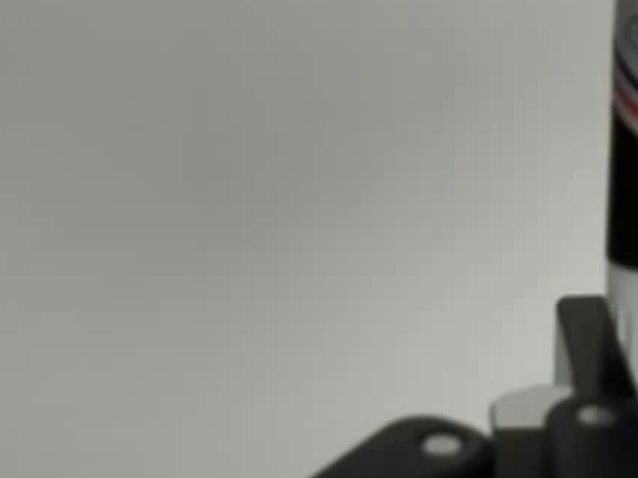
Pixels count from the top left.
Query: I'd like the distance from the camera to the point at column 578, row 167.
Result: 82.5 centimetres
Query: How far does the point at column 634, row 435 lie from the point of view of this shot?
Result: 12.0 centimetres
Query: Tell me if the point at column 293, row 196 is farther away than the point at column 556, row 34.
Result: yes
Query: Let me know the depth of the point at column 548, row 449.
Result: 12.1 centimetres
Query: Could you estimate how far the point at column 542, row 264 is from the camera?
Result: 84.1 centimetres
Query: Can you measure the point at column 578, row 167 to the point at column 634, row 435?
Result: 72.8 centimetres
